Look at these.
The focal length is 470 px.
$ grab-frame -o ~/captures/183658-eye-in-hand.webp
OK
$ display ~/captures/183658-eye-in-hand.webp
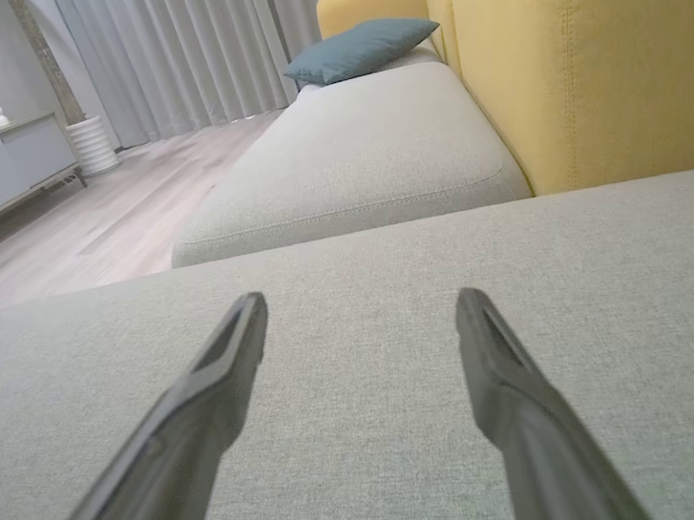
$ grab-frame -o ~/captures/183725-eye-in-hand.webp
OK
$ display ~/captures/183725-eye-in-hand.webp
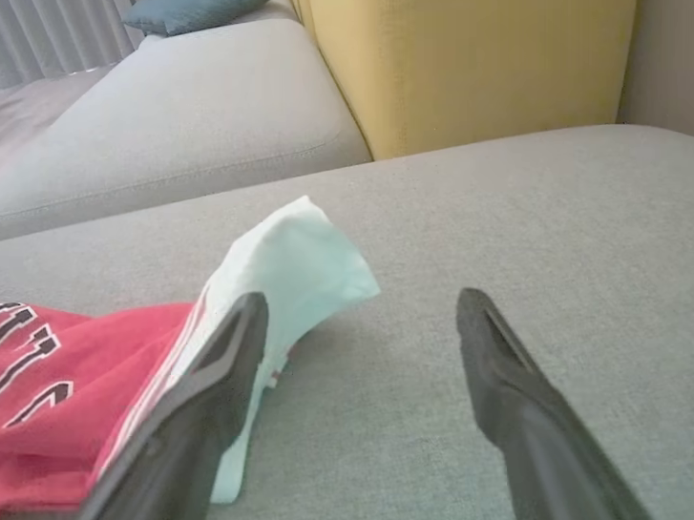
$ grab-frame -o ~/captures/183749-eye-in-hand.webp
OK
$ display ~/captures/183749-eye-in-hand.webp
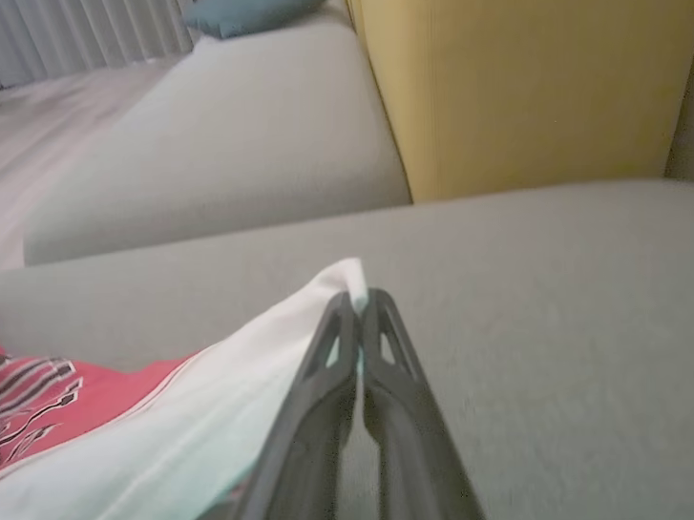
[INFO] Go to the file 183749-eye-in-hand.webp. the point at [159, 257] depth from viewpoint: 18.2 inches.
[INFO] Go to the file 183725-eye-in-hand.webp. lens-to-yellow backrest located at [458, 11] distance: 19.4 inches.
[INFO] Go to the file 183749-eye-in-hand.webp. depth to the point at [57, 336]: 14.6 inches.
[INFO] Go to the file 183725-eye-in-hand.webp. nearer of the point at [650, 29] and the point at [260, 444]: The point at [260, 444].
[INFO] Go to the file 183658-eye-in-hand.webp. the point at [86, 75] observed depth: 152.2 inches.
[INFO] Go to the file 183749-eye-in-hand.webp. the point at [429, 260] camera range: 14.9 inches.
